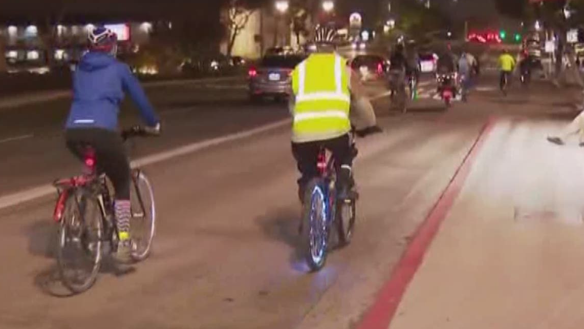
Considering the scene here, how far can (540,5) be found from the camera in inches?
2061

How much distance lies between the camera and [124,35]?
67.8m

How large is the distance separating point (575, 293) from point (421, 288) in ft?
3.52

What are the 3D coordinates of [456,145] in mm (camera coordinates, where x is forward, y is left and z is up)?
(19351, -2878, 327)

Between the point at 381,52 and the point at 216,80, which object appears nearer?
the point at 381,52

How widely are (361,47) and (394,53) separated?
1838cm

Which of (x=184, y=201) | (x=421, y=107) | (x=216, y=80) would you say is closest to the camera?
(x=184, y=201)

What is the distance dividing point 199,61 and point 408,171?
160 ft

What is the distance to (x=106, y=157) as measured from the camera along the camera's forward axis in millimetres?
7850

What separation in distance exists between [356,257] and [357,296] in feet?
4.92

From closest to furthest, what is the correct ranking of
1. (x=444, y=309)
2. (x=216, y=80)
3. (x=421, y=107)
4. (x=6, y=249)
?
(x=444, y=309) → (x=6, y=249) → (x=421, y=107) → (x=216, y=80)

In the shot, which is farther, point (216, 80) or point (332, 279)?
point (216, 80)

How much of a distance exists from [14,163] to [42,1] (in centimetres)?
4196

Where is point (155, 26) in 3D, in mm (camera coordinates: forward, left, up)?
(68402, 8409, 8490)

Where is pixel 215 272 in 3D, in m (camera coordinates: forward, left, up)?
(8.84, 0.61, -0.86)

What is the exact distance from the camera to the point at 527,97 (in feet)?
122

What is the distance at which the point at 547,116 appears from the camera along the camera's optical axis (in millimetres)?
26578

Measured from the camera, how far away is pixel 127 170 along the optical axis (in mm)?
8077

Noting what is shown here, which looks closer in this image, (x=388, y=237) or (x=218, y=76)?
(x=388, y=237)

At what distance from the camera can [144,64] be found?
6057cm

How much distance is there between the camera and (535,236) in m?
9.92

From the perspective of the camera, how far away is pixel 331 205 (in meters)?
9.06

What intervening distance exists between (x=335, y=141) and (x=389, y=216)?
2.88m
